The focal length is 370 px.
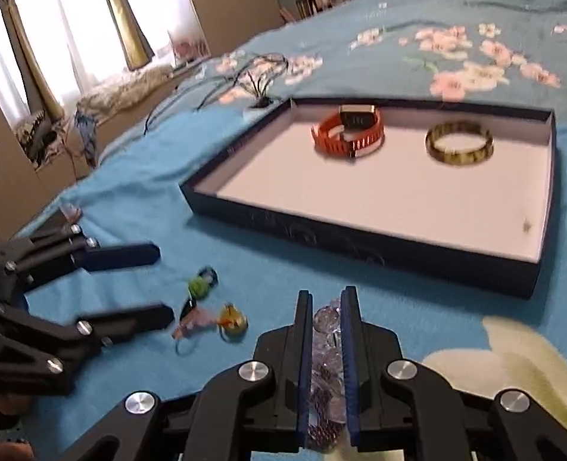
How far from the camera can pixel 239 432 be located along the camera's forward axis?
0.215 ft

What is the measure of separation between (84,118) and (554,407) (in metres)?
2.344

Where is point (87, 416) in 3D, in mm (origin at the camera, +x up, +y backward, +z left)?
(-127, -202, 138)

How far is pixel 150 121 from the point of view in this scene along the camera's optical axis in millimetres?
1007

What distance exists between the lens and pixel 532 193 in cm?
22.3

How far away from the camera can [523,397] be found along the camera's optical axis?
60mm

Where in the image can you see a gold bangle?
(458, 144)

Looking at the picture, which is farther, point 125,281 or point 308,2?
point 308,2

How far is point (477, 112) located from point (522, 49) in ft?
1.877

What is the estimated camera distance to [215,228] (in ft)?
1.036

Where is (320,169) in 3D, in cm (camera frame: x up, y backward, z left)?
(5.5, -33.1, -3.4)

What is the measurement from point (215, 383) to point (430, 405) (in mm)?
48

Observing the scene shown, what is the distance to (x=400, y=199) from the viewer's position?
266mm

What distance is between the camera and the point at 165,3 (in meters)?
2.288

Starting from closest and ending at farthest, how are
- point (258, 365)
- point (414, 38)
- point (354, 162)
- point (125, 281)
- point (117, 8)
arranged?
1. point (258, 365)
2. point (125, 281)
3. point (354, 162)
4. point (414, 38)
5. point (117, 8)

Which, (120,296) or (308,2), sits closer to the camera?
(120,296)

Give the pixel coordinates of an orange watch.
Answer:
(348, 132)

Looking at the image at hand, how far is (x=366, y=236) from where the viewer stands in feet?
0.703

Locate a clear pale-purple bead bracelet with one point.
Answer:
[326, 323]

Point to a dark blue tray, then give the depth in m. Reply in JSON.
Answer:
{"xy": [357, 251], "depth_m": 0.231}

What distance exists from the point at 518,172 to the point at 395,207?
0.355 feet
